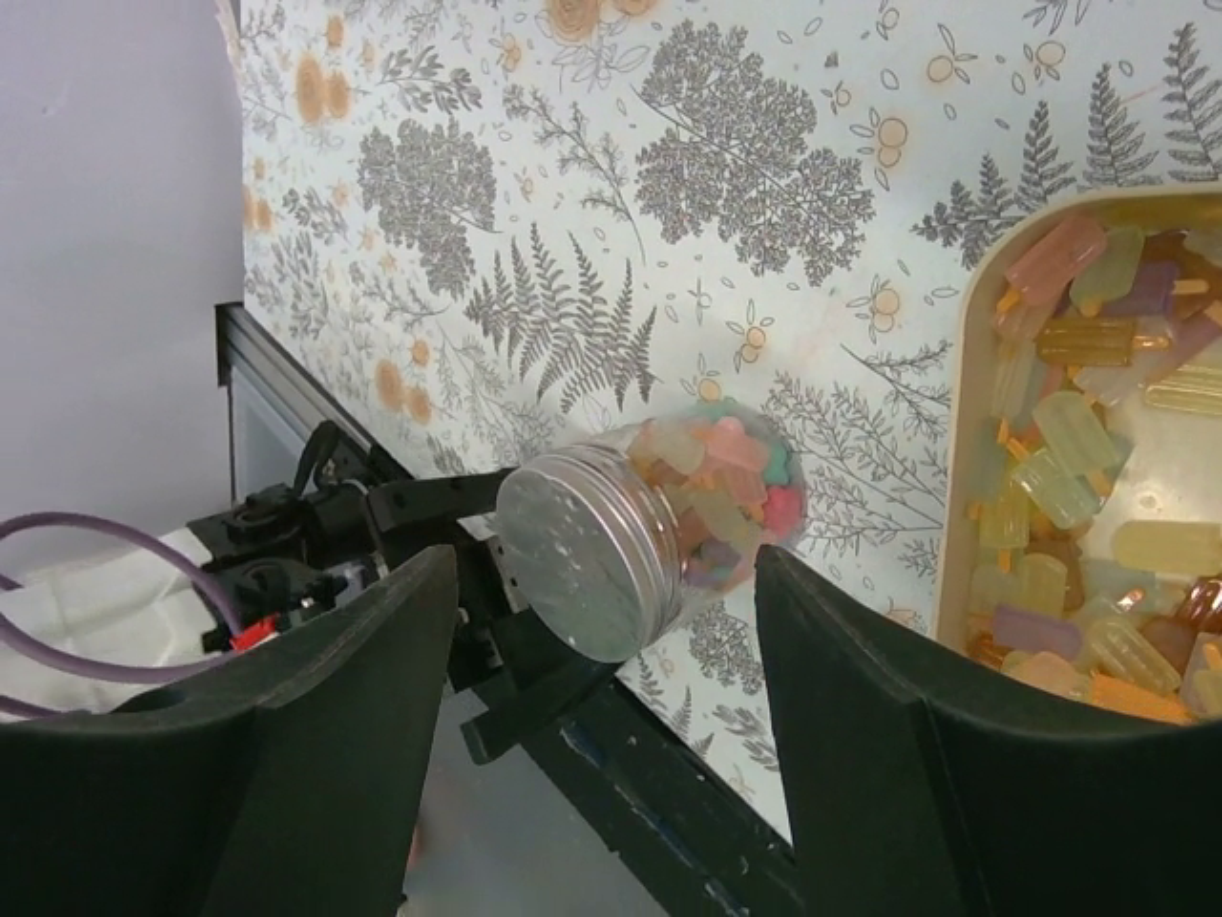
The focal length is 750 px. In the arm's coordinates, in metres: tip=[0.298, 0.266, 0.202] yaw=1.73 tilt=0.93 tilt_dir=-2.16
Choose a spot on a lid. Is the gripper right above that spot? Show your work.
Lid: pixel (579, 516)
Spot straight below the gripper: (960, 415)
Error right in the image: about -0.094 m
Error up in the image: about -0.037 m
Image right, in the arm's axes = (cos(yaw), sin(yaw)) = (cos(1.73), sin(1.73)) = (-0.159, 0.987)
Image up, in the arm's axes = (-sin(yaw), cos(yaw)) = (-0.987, -0.159)
Move = error right * image right + error up * image up = -0.094 * (-0.159, 0.987) + (-0.037) * (-0.987, -0.159) = (0.051, -0.087) m
New position = tip + move = (0.298, 0.266) + (0.051, -0.087) = (0.349, 0.179) m
Distance to move = sqrt(0.051^2 + (-0.087)^2) = 0.101 m
Lined up (within 0.02 m)? 0.101 >= 0.02, so no
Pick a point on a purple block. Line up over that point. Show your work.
Purple block: pixel (1028, 631)
Spot straight below the gripper: (960, 415)
Error right in the image: about 0.039 m
Error up in the image: about -0.067 m
Image right, in the arm's axes = (cos(yaw), sin(yaw)) = (cos(1.73), sin(1.73)) = (-0.159, 0.987)
Image up, in the arm's axes = (-sin(yaw), cos(yaw)) = (-0.987, -0.159)
Move = error right * image right + error up * image up = 0.039 * (-0.159, 0.987) + (-0.067) * (-0.987, -0.159) = (0.060, 0.049) m
New position = tip + move = (0.298, 0.266) + (0.060, 0.049) = (0.358, 0.315) m
Distance to move = sqrt(0.060^2 + 0.049^2) = 0.077 m
Lined up before the move (within 0.02 m)? 0.077 >= 0.02, so no
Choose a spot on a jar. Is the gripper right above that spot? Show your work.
Jar: pixel (631, 526)
Spot straight below the gripper: (960, 415)
Error right in the image: about -0.075 m
Error up in the image: about -0.037 m
Image right, in the arm's axes = (cos(yaw), sin(yaw)) = (cos(1.73), sin(1.73)) = (-0.159, 0.987)
Image up, in the arm's axes = (-sin(yaw), cos(yaw)) = (-0.987, -0.159)
Move = error right * image right + error up * image up = -0.075 * (-0.159, 0.987) + (-0.037) * (-0.987, -0.159) = (0.048, -0.068) m
New position = tip + move = (0.298, 0.266) + (0.048, -0.068) = (0.346, 0.198) m
Distance to move = sqrt(0.048^2 + (-0.068)^2) = 0.083 m
Lined up (within 0.02 m)? 0.083 >= 0.02, so no
